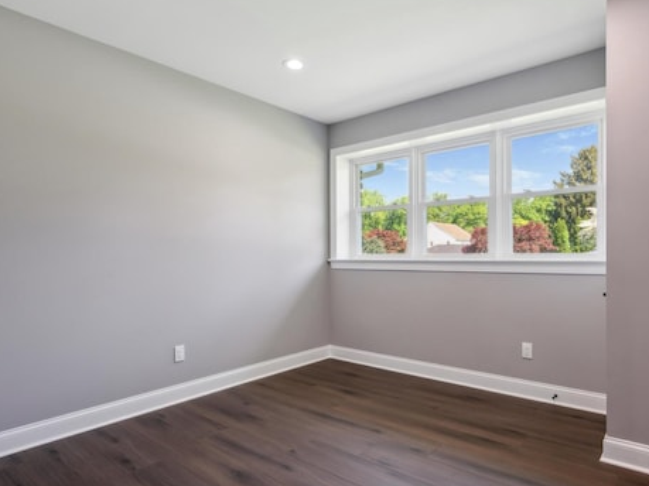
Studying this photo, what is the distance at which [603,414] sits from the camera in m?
2.66

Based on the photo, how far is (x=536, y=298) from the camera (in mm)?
3015

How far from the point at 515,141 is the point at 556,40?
84 centimetres

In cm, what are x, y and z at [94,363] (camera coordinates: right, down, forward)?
(-150, 80, 280)

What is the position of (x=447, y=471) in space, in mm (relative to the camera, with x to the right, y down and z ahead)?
(634, 1172, 2047)

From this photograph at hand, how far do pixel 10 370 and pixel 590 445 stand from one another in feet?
11.0

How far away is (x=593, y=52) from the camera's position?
280cm

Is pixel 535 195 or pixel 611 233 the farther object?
pixel 535 195

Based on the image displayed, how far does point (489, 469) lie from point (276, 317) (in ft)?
7.72

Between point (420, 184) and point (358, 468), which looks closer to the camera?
point (358, 468)

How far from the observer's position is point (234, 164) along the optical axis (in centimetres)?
365

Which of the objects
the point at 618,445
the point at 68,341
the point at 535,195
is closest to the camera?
the point at 618,445

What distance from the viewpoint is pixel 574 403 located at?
9.19 ft

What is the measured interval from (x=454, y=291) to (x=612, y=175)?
64.7 inches

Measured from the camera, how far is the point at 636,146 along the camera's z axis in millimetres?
2020

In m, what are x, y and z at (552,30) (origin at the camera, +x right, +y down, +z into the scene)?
(1.44, -1.34, 2.57)

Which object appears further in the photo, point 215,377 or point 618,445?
point 215,377

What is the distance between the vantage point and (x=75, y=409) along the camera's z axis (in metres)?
2.71

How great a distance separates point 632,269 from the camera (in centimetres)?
202

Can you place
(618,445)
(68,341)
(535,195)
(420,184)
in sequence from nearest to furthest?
1. (618,445)
2. (68,341)
3. (535,195)
4. (420,184)

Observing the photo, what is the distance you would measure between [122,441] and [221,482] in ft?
2.85

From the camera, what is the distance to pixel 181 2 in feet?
7.97

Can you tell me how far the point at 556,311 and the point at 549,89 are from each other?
64.5 inches
